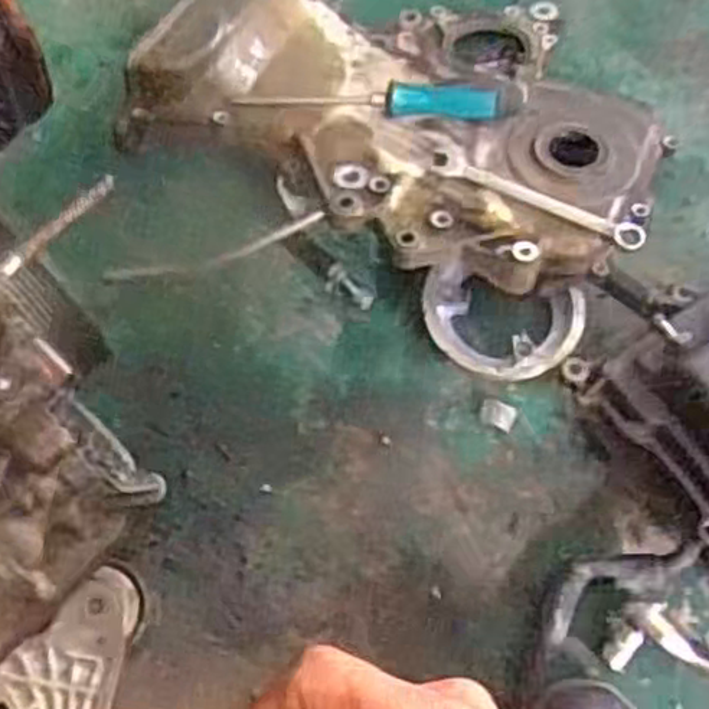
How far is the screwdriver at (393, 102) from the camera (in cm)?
77.9
